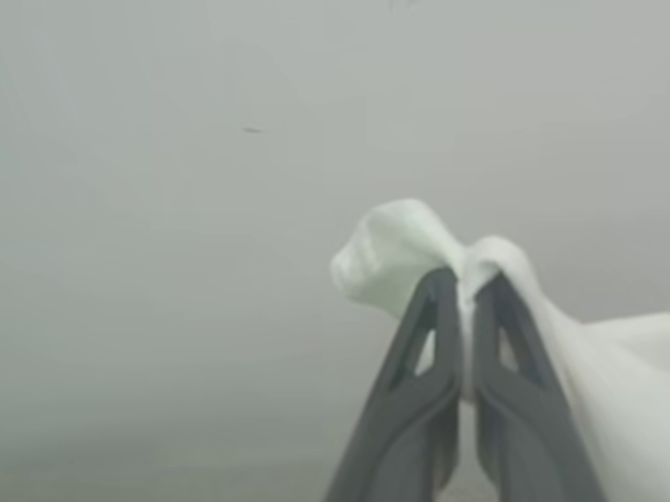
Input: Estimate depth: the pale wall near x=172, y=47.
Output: 41.2 cm
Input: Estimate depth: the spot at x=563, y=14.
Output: 36.7 cm
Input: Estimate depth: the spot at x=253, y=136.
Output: 42.5 cm
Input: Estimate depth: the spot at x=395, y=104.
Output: 40.4 cm
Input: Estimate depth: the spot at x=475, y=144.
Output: 40.5 cm
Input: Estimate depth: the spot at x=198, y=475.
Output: 40.5 cm
